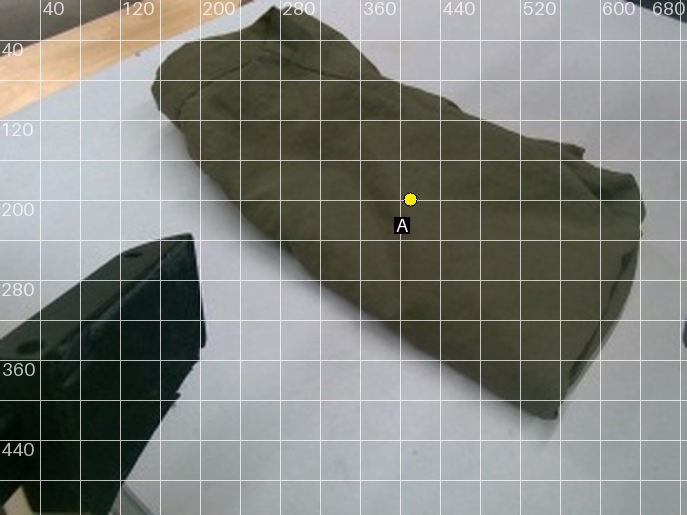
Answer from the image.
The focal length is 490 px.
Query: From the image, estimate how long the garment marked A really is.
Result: 29.9 centimetres
